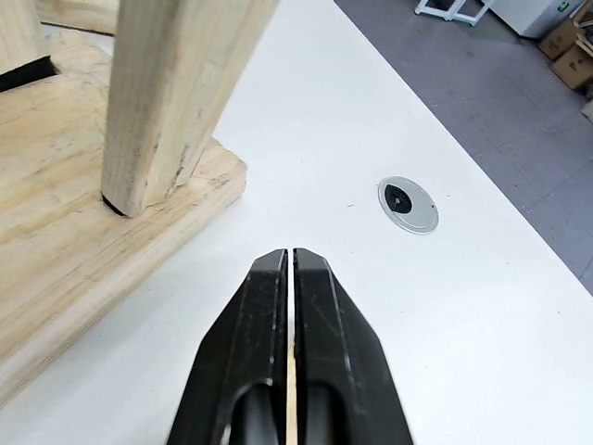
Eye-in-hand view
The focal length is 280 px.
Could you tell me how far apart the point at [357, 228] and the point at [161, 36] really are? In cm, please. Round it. 17
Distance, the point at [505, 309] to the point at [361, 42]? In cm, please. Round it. 37
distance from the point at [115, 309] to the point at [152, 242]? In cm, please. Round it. 4
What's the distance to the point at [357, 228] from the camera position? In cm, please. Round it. 22
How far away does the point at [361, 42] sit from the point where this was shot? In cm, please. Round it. 39
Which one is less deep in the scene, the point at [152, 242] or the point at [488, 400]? point at [152, 242]
